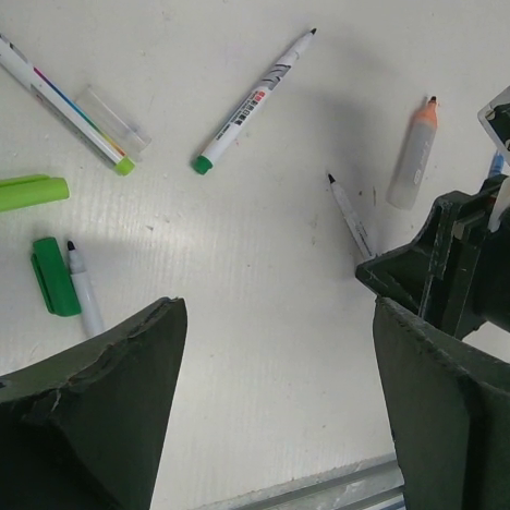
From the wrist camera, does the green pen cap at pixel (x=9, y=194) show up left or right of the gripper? Easy: left.
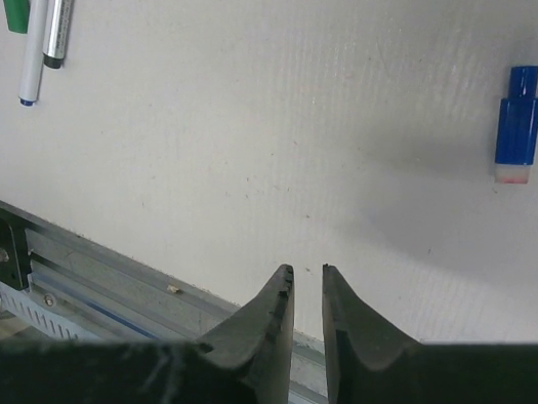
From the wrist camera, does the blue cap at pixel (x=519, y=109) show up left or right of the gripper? Easy: right.
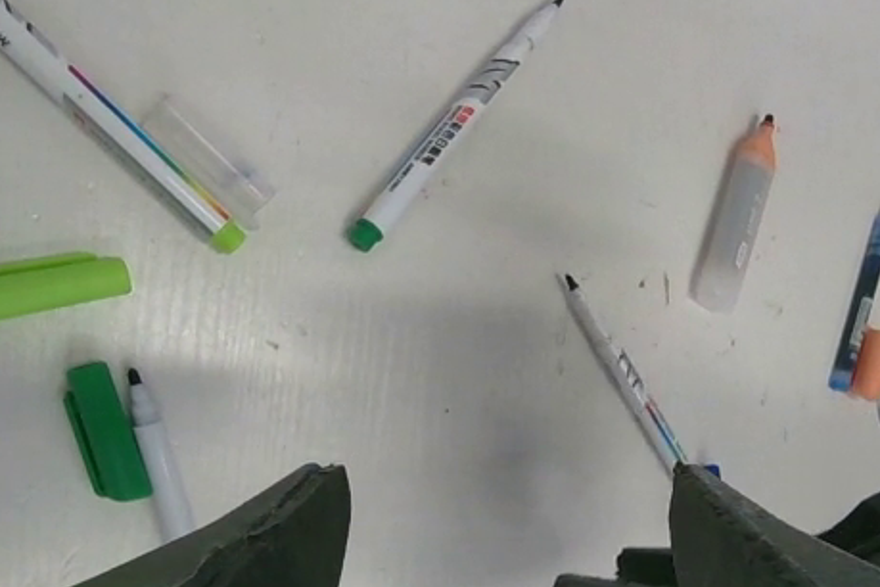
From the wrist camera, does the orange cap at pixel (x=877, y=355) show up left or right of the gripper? Easy: right.
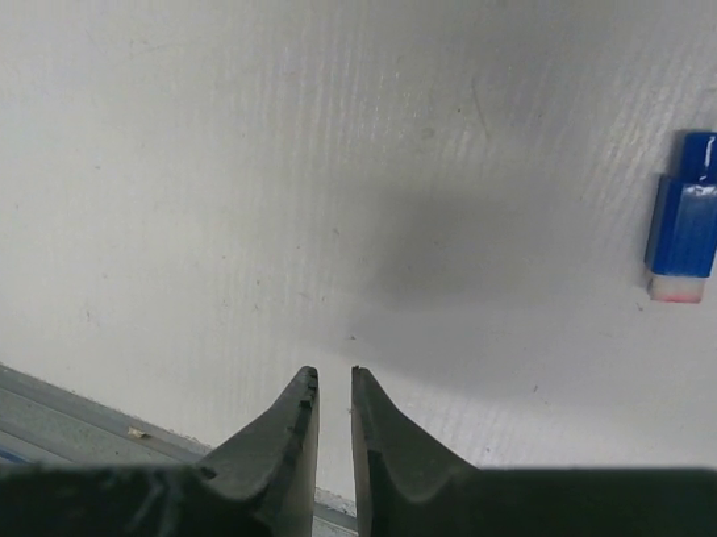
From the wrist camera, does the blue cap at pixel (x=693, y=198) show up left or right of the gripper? Easy: right.
